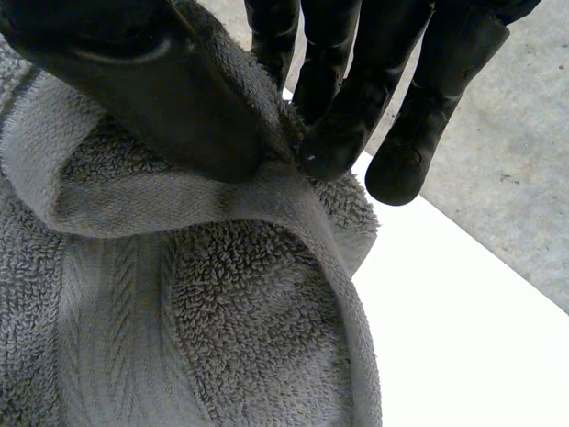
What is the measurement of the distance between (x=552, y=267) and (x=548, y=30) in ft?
1.151

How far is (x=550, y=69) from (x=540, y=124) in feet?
0.248

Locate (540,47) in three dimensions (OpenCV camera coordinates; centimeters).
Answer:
(35.9, -23.4, 50.6)

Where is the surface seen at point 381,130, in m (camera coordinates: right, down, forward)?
(0.170, -0.145, 0.637)

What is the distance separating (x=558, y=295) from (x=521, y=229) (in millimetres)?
121

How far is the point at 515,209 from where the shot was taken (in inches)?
22.64

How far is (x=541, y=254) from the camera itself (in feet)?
1.888

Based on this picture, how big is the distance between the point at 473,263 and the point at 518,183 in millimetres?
154

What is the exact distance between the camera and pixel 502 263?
58.5 centimetres

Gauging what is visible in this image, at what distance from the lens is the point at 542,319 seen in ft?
1.649

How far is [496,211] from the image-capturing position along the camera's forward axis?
58.8 centimetres

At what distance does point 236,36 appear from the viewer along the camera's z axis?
2.355 ft

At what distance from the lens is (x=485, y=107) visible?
557 mm

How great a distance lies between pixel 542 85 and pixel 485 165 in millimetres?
133

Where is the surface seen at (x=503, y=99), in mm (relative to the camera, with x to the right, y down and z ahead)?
(329, -171, 543)

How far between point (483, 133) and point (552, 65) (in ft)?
0.394

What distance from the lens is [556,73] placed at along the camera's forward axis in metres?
0.506

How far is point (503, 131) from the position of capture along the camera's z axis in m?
0.554
